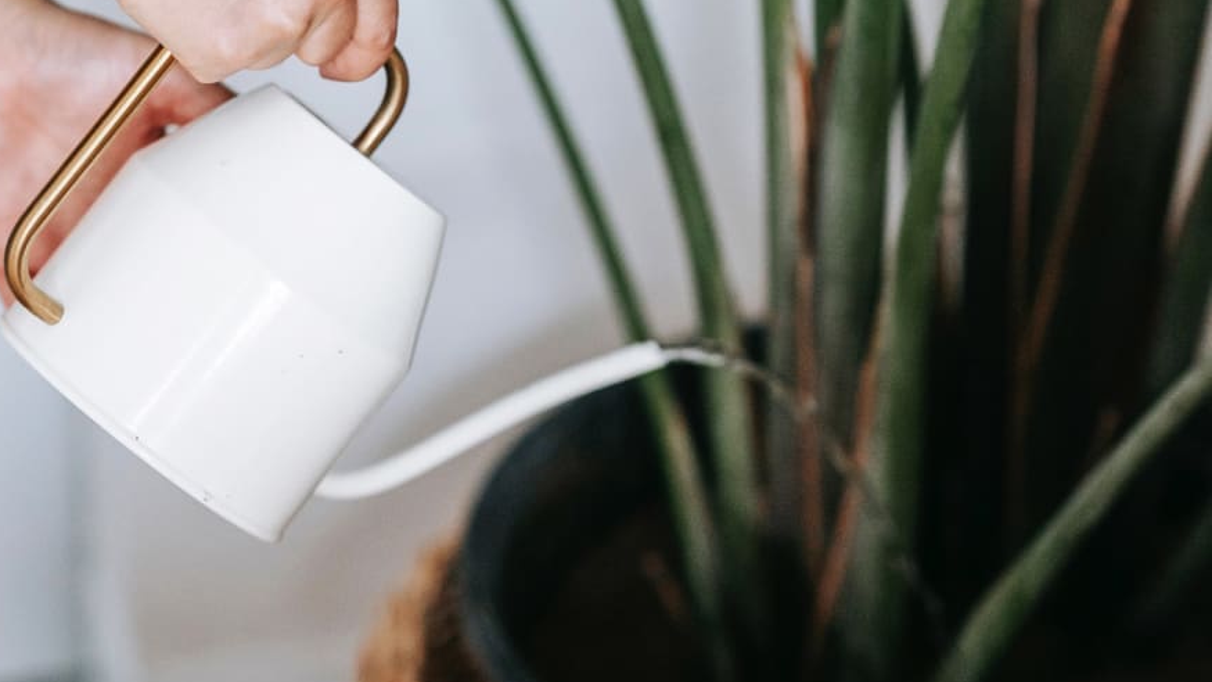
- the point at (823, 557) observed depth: 110.6 centimetres
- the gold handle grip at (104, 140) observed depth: 81.6 centimetres
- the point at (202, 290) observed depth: 79.5 centimetres
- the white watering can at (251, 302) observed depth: 79.4 centimetres
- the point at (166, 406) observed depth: 80.0 centimetres
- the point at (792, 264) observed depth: 104.1 centimetres
